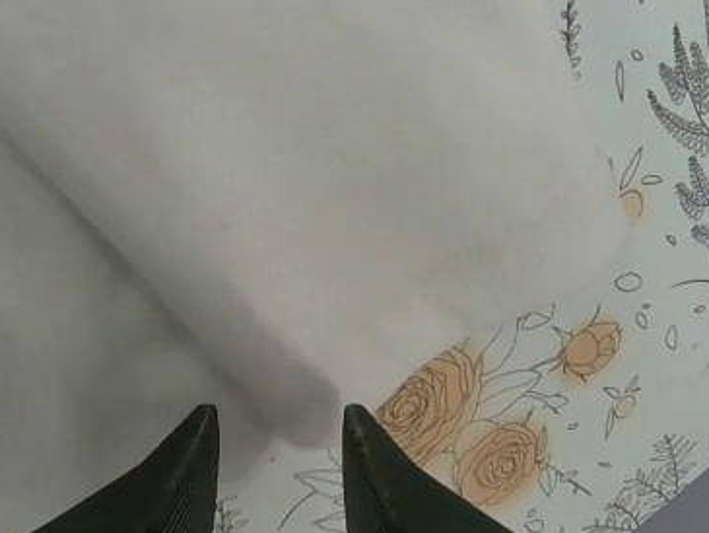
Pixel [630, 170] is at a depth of 7.4 inches.
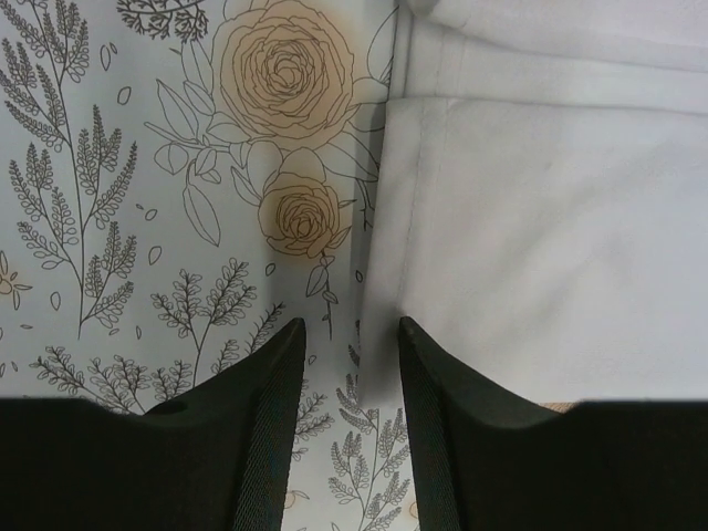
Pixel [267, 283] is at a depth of 5.7 inches.
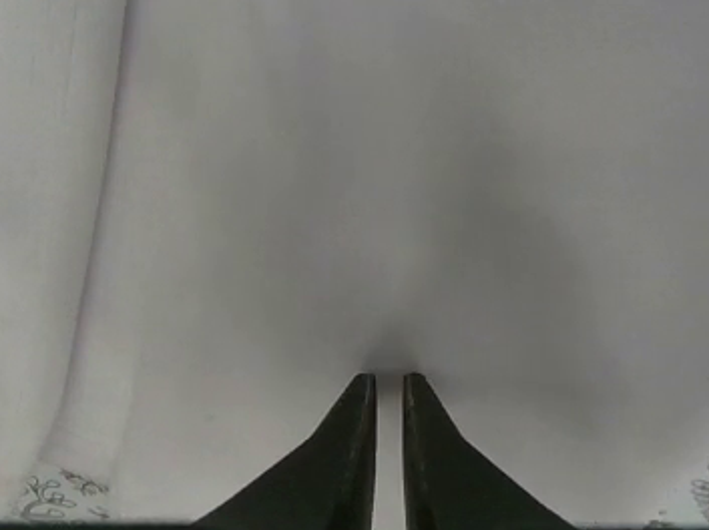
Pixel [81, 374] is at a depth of 6.9 inches.
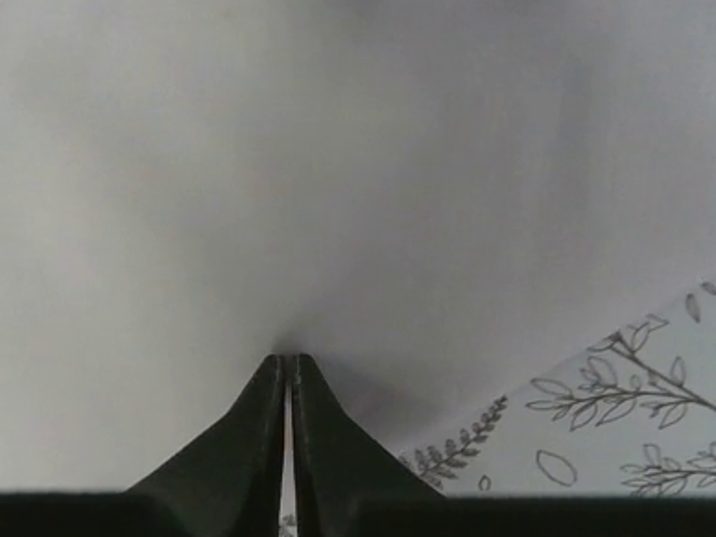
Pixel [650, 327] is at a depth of 5.4 inches.
